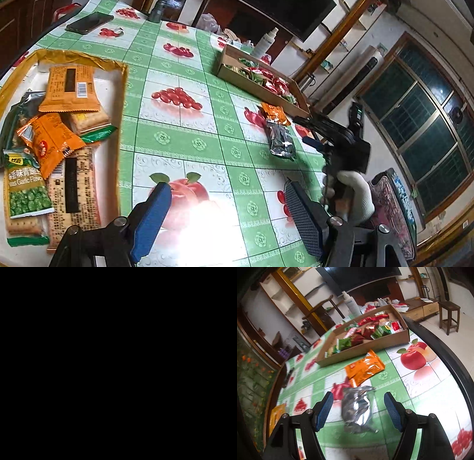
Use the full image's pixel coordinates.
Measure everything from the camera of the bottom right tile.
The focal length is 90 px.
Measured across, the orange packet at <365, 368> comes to 47 millimeters.
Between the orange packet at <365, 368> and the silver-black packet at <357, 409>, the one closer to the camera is the silver-black packet.
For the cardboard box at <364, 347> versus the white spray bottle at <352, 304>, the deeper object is the white spray bottle.
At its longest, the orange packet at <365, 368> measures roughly 83 millimeters.
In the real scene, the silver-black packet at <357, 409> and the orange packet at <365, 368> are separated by 87 millimeters, point to point.
